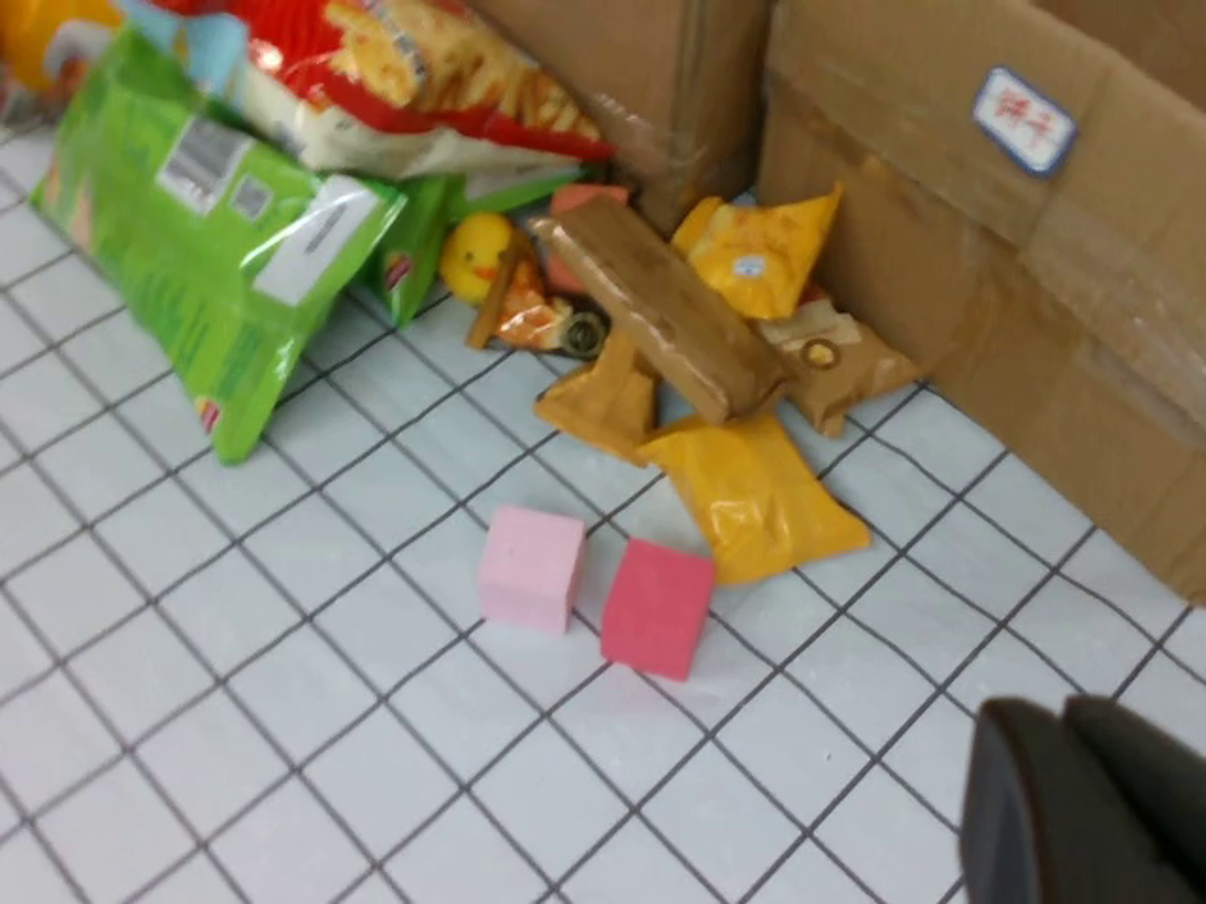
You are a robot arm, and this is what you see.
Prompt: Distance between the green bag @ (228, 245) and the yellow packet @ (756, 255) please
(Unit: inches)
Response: about 8.6 in

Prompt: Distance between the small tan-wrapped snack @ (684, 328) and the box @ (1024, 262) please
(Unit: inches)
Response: about 5.2 in

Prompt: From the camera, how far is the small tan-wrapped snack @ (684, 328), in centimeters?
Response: about 47.3 cm

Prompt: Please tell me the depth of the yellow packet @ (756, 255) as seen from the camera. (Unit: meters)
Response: about 0.492 m

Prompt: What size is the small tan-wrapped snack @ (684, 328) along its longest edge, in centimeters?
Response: about 11.8 cm

